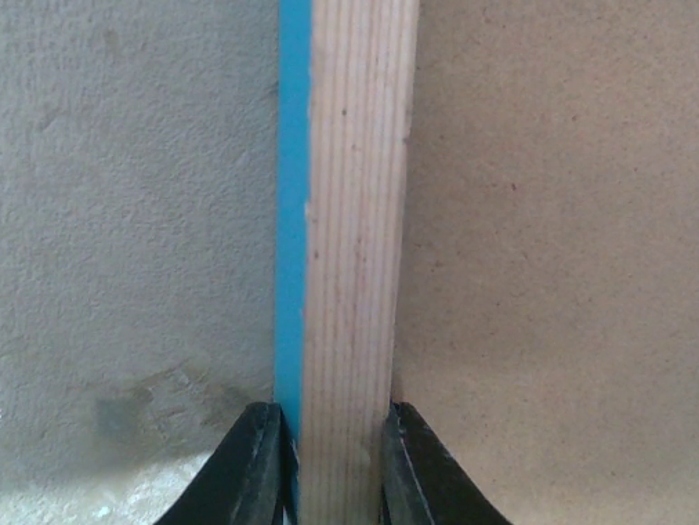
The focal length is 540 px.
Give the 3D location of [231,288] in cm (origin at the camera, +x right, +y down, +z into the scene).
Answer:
(-2.0, 0.4, 9.1)

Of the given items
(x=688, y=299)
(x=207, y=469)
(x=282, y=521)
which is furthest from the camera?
(x=688, y=299)

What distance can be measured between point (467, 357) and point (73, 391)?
0.222 ft

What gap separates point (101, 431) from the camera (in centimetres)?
9.1

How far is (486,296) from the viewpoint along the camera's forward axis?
0.096 meters

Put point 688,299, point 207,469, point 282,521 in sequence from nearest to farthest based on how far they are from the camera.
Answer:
point 207,469 < point 282,521 < point 688,299

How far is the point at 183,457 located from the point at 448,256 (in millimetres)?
59

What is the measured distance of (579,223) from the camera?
0.323 feet

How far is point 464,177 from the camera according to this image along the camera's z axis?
0.088 m

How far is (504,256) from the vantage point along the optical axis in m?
0.095

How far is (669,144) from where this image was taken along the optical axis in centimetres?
10.0

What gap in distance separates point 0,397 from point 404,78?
7.9 centimetres

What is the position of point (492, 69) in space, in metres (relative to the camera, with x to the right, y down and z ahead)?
(0.022, -0.030, 0.084)

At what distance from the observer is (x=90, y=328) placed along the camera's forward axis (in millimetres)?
85

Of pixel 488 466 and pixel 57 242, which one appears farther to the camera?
pixel 488 466

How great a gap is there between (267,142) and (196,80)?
0.047 ft

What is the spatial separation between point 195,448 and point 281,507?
0.019m

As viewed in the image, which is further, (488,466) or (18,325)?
(488,466)

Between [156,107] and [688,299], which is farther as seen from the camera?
[688,299]

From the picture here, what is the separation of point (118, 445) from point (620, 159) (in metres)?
0.102

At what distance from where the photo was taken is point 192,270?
8.8cm

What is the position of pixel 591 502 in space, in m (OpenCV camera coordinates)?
(0.053, 0.053, 0.122)

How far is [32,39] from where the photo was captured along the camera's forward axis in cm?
7.1
